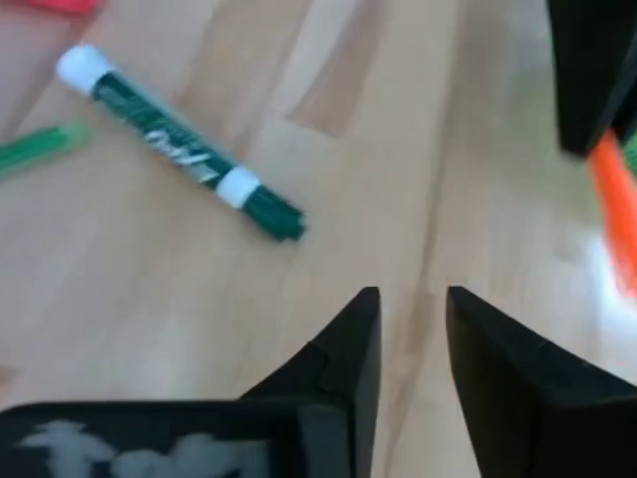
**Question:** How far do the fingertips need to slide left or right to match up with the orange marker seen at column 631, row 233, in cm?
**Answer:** That's 7.8 centimetres to the right.

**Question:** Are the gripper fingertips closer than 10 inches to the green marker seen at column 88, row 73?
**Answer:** yes

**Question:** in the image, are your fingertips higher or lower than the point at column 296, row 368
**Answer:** The fingertips are higher in the image.

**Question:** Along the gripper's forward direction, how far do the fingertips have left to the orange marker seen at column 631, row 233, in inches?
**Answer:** Roughly 1.9 inches ahead of the tips.

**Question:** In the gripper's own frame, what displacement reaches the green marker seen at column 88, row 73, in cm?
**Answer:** It's 13.0 centimetres to the left, 5.6 centimetres up and 9.1 centimetres forward in the gripper's frame.

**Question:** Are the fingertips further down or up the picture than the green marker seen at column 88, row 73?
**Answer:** The fingertips are further down in the picture.

